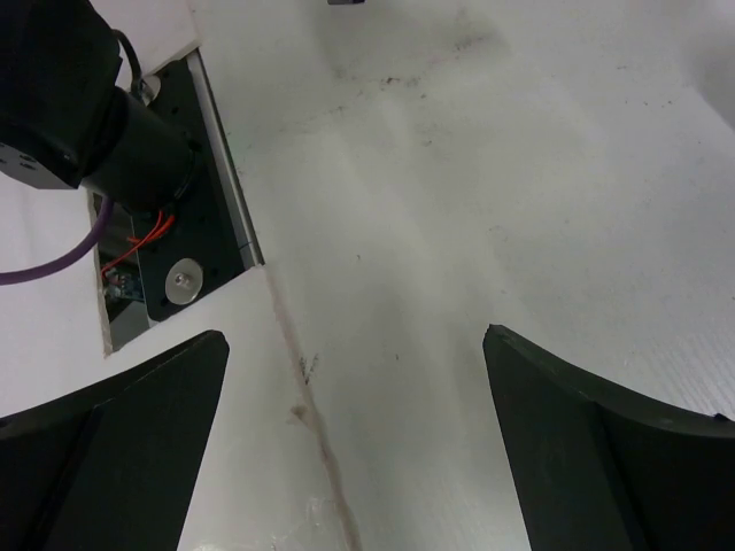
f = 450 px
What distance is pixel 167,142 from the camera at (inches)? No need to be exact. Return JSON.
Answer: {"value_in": 11}
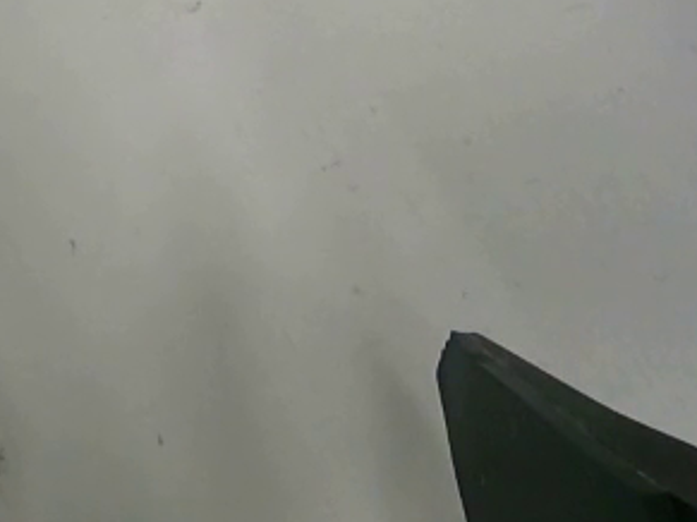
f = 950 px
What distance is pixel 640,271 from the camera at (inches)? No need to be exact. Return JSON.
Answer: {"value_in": 8}
